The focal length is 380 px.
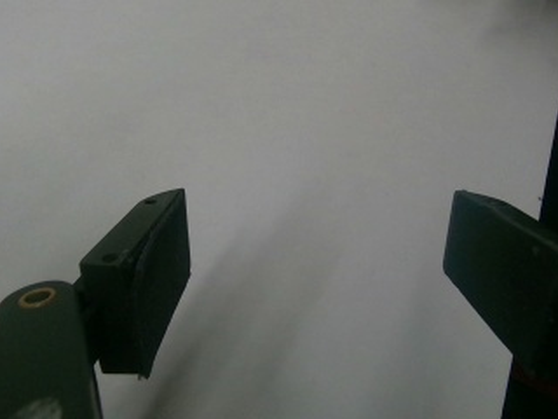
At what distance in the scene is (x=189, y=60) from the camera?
6.96 inches

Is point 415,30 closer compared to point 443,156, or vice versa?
point 443,156

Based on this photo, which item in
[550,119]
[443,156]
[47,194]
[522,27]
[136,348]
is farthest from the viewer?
[522,27]

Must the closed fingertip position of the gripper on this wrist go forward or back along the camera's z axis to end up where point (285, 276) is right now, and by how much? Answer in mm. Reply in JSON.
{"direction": "forward", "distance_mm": 28}

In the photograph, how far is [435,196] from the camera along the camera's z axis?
17.1cm

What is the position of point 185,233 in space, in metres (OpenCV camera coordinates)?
(-0.024, 0.006, 0.096)

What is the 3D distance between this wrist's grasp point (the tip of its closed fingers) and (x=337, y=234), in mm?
43

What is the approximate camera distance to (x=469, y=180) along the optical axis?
0.588 feet

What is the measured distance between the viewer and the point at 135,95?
16.2cm

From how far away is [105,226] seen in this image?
0.440 ft

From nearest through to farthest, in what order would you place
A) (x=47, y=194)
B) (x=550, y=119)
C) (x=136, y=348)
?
1. (x=136, y=348)
2. (x=47, y=194)
3. (x=550, y=119)

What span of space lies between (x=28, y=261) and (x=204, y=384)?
0.232 ft

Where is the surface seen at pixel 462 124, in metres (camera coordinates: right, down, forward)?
(0.095, -0.044, 0.196)

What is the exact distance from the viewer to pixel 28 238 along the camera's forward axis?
0.127 m

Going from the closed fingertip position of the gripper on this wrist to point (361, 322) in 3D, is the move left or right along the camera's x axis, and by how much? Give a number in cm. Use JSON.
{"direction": "right", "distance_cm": 2.0}

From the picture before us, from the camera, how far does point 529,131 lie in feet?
0.667

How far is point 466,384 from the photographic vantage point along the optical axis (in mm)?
135

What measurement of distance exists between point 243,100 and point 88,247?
3.57 inches

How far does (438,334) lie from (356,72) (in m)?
0.132

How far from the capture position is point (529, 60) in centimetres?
23.4

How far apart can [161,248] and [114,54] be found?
0.420ft

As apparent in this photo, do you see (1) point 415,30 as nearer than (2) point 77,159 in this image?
No

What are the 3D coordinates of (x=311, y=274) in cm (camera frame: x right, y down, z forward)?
(1.2, 2.5, 14.2)

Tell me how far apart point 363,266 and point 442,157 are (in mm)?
74

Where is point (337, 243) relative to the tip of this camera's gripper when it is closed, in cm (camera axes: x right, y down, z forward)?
(1.3, 1.1, 3.8)

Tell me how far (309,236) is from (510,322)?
80 millimetres
